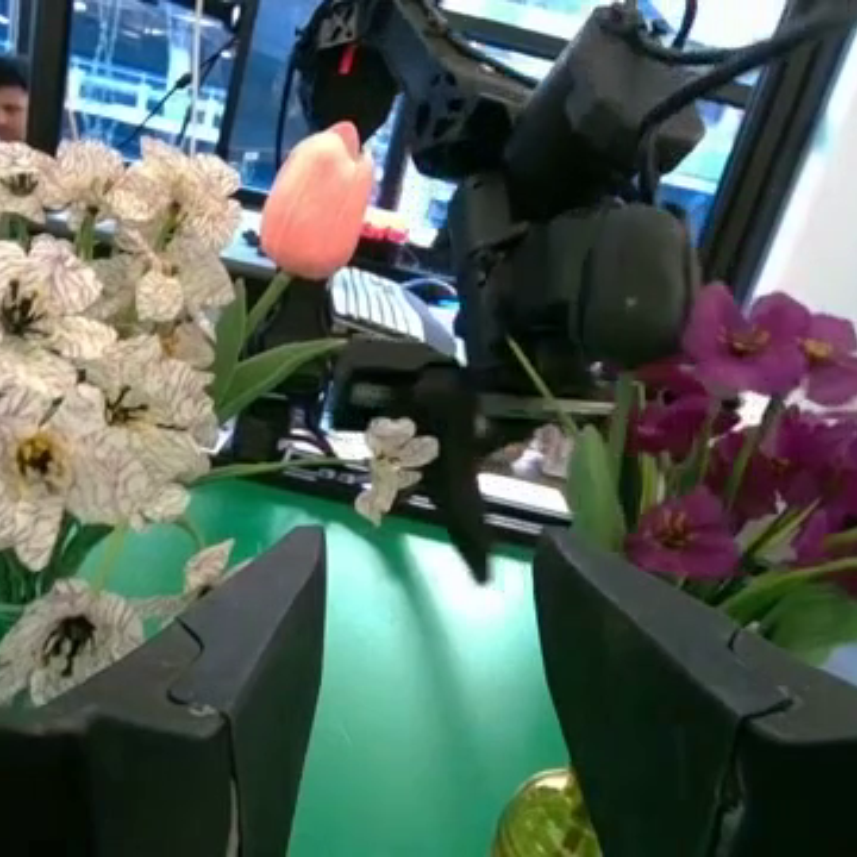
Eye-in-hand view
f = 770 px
- Fingertips to the pink flower at x=682, y=546: how far? (in inches)
- The fingertips are 5.1 inches from the pink flower at x=682, y=546.
- To center the gripper on the tulip at x=322, y=186, go left or right?
- Left.
- What's the remaining forward stroke to the tulip at x=322, y=186? (in inches)
- It's 6.4 inches.
